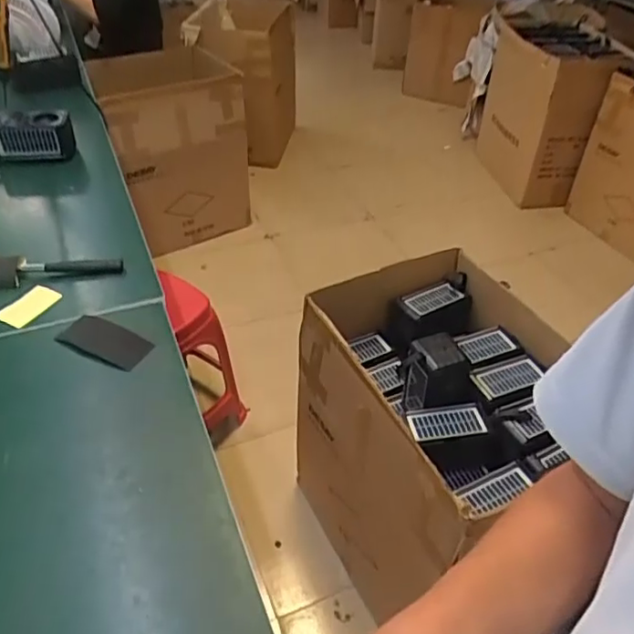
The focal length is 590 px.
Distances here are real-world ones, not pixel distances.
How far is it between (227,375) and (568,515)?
1.39m

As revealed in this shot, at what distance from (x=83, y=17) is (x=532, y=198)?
196.3cm

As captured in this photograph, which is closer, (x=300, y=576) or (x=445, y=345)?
(x=445, y=345)

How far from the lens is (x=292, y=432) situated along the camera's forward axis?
1.70 metres

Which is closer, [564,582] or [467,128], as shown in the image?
[564,582]

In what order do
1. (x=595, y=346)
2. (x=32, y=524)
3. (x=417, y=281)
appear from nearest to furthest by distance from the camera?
(x=595, y=346), (x=32, y=524), (x=417, y=281)

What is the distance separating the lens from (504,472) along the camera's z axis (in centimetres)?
100.8

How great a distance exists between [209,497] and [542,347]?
0.78 m

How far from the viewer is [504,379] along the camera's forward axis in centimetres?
116.6

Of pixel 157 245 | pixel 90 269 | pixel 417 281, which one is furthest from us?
pixel 157 245

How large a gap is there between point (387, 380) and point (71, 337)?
2.132ft

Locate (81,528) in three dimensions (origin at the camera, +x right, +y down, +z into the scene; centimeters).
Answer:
(-28.2, 25.4, 72.0)

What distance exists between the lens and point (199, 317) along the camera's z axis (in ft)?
4.80

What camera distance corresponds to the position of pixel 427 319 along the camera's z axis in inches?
51.73

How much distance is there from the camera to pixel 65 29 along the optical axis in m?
2.35

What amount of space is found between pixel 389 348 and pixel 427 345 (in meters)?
0.25

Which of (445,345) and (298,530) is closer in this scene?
(445,345)

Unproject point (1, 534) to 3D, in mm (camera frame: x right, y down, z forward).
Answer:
(-375, 258, 715)

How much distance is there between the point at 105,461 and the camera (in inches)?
31.28

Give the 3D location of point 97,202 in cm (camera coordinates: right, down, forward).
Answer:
(-50.5, -26.2, 136.6)

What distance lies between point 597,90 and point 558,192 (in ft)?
1.36

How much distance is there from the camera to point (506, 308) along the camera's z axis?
1238 mm

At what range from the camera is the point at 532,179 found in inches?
94.94
